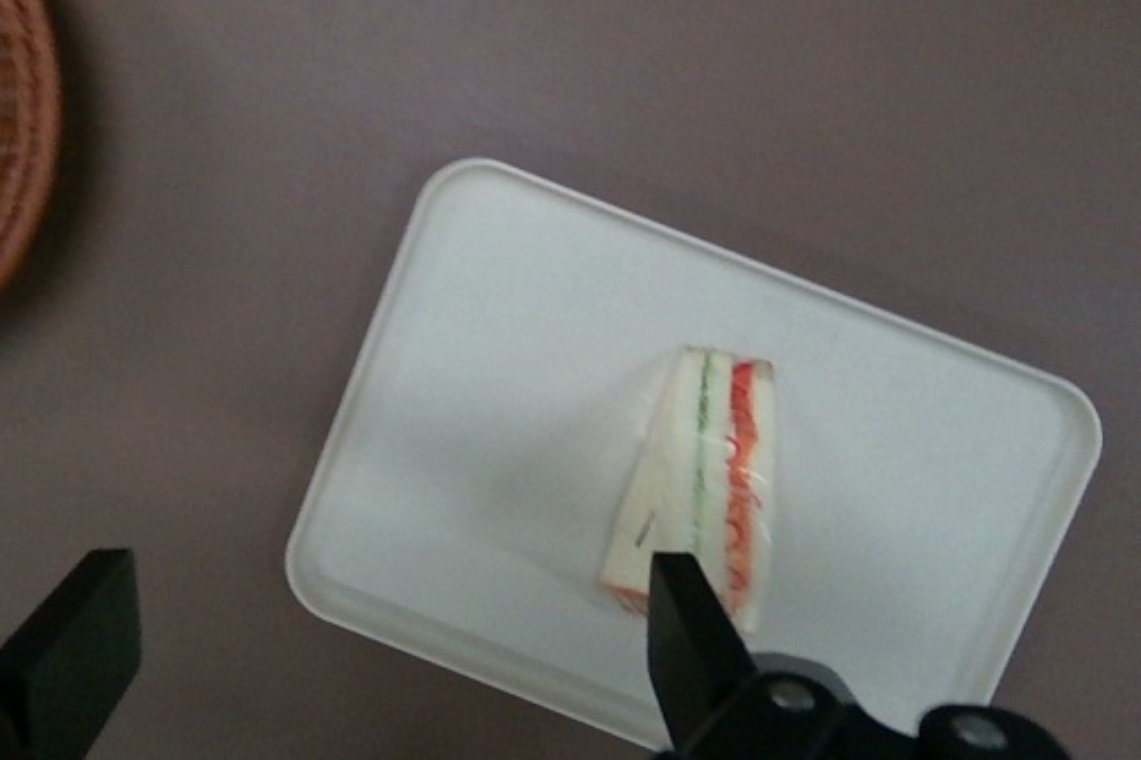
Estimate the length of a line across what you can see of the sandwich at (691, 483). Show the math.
True size ≈ 6.9 cm
Endpoints: (632, 472), (765, 498)
Size in the image = √((765 − 632)² + (498 − 472)²) = 136 px
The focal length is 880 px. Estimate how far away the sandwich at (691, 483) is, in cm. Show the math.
Depth = focal length × true size ÷ size in the image = 880 × 6.9 ÷ 136 = 44.6 cm
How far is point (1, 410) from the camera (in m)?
0.490
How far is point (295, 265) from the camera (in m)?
0.477
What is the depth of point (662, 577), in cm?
13.6
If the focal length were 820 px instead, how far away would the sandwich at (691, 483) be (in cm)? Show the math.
Depth = focal length × true size ÷ size in the image = 820 × 6.9 ÷ 136 = 41.6 cm
